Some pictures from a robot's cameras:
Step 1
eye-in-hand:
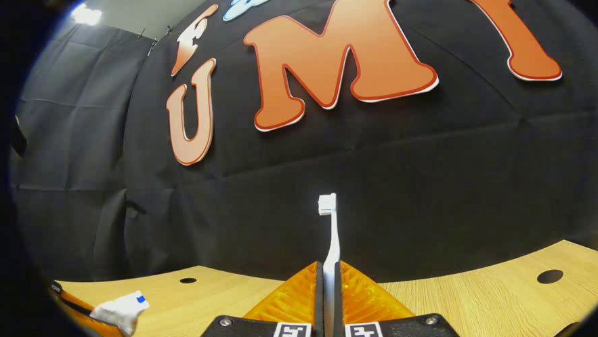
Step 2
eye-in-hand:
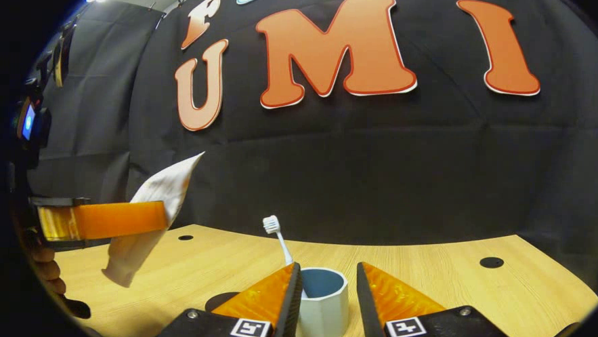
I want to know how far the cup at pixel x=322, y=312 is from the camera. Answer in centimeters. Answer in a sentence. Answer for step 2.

Measured from the camera, the cup at pixel x=322, y=312 is 16.2 cm away.

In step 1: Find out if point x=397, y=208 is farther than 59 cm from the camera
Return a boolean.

false

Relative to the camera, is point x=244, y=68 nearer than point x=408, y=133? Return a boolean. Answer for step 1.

false

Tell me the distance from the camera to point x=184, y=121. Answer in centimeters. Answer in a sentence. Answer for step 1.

The picture puts point x=184, y=121 at a depth of 58.4 cm.

